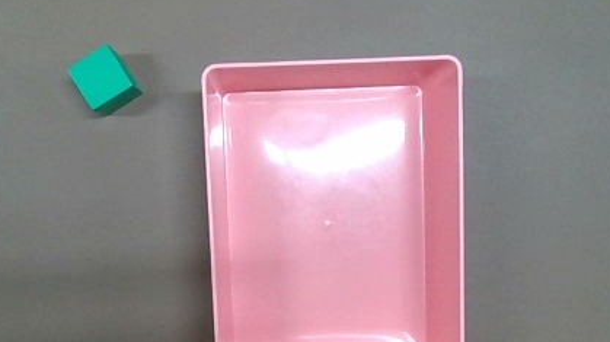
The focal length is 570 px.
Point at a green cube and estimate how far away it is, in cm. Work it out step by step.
Position in the image: (102, 77)
Endpoints: (88, 56), (120, 106)
Apparent size = √((120 - 88)² + (106 - 56)²) = 59 px
Physical size ≈ 5.8 cm
Distance from the camera = focal length · physical size / apparent size = 570 · 5.8 / 59 = 56.0 cm
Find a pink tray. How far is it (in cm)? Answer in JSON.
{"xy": [335, 156], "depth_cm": 62.0}
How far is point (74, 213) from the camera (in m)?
0.627
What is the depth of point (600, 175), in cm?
62.3
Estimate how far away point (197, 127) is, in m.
0.617
